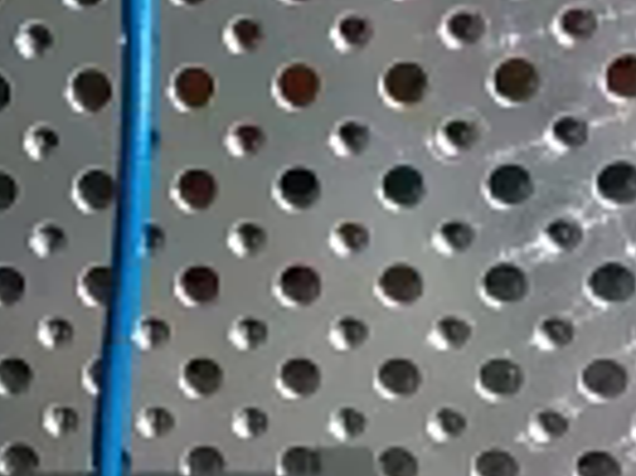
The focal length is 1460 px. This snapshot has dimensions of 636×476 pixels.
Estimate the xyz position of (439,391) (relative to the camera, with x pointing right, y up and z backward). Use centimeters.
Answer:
(2.5, -3.1, -30.2)

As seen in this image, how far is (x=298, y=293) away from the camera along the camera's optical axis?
30.0cm

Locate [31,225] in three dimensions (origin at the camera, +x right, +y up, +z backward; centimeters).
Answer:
(-5.8, 0.3, -29.1)

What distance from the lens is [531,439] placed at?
0.306 meters

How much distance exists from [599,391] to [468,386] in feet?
0.087

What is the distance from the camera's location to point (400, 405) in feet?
0.994

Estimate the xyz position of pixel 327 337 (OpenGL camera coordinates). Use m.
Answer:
(0.002, -0.020, -0.299)

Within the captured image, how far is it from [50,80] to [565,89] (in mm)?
97

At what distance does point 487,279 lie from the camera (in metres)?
0.301

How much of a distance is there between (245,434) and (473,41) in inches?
3.63

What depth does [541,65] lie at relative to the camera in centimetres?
28.3

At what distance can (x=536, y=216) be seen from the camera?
0.292 metres

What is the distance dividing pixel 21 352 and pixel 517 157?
0.107 meters

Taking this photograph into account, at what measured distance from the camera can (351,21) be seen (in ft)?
0.933

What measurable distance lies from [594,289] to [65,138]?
10.9 cm

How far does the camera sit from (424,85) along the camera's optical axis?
28.6cm

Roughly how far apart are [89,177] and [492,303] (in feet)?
0.276

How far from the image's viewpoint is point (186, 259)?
293 millimetres
